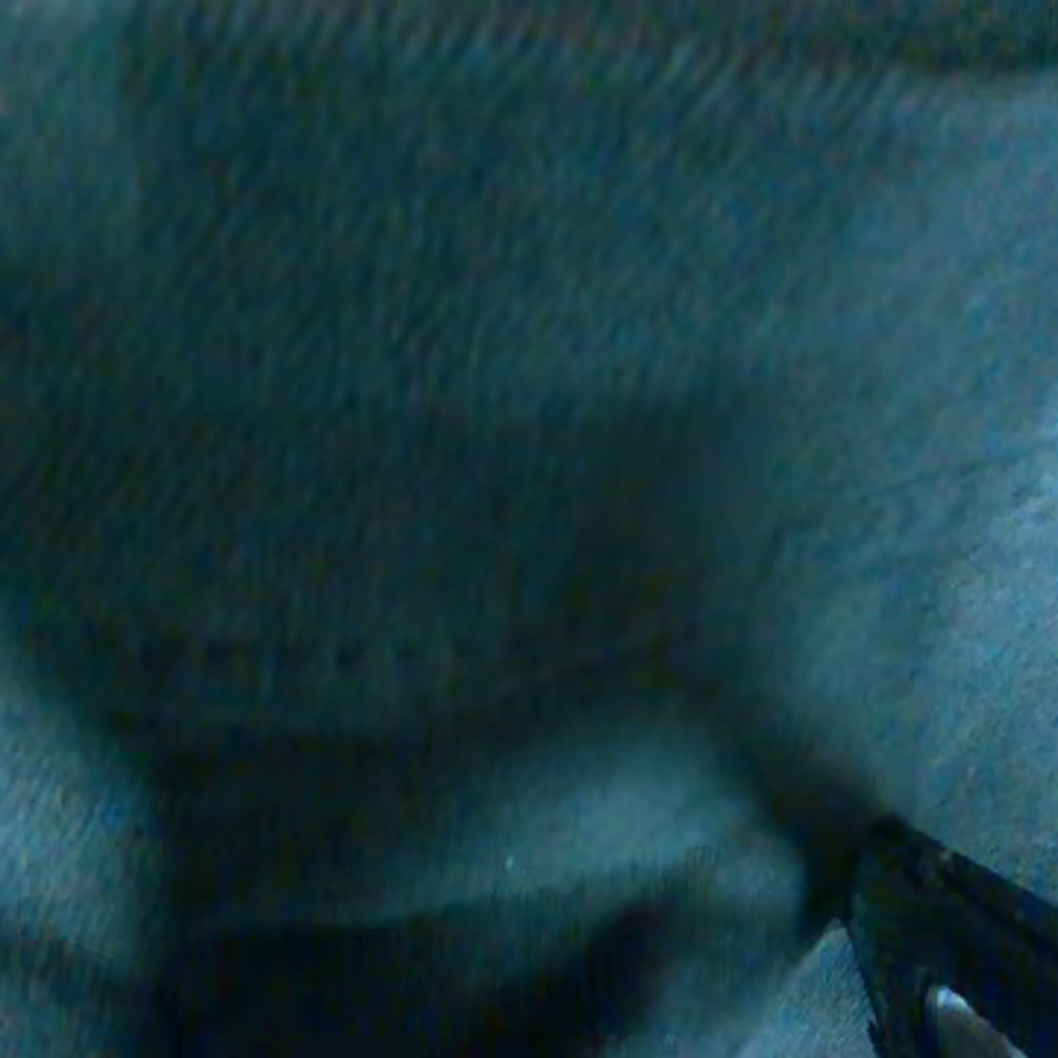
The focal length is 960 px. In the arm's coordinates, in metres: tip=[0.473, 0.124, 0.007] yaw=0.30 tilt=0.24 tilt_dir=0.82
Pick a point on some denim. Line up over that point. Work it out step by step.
Denim: pixel (504, 454)
Where the gripper would land: (391, 868)
Gap right in the image ≈ 0.009 m
Gap up in the image ≈ 0.042 m
Image right, in the arm's axes = (cos(yaw), sin(yaw)) = (cos(0.30), sin(0.30)) = (0.955, 0.296)
Image up, in the arm's axes = (-sin(yaw), cos(yaw)) = (-0.296, 0.955)
Move = gap right × image right + gap up × image up = 0.009 × (0.955, 0.296) + 0.042 × (-0.296, 0.955) = (-0.004, 0.043) m
New position = tip + move = (0.473, 0.124) + (-0.004, 0.043) = (0.469, 0.167) m
Distance to move = √((-0.004)² + 0.043²) = 0.043 m
Lined up before moving (within 0.02 m)? 0.043 ≥ 0.02, so no
